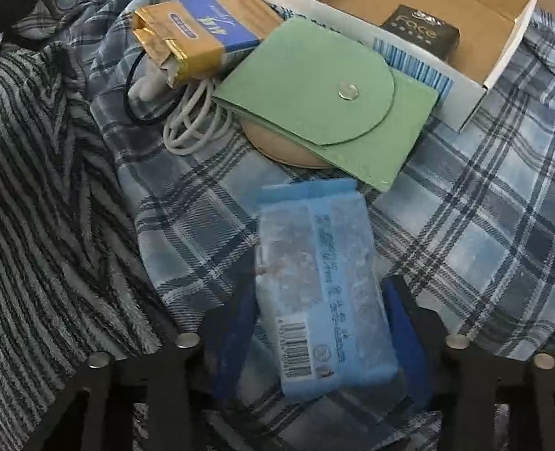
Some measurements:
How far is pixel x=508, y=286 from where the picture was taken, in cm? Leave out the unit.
11.7
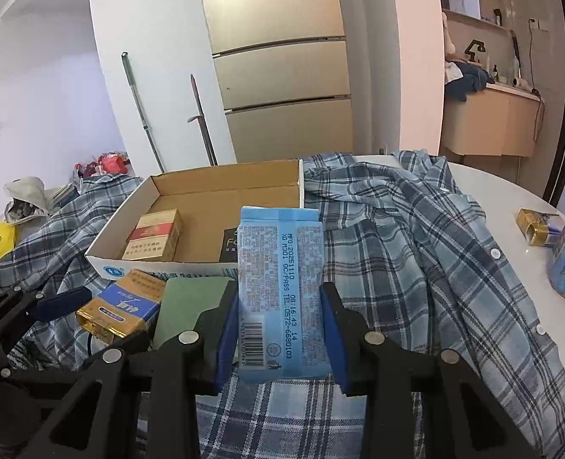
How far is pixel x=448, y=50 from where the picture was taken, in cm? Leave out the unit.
80.5
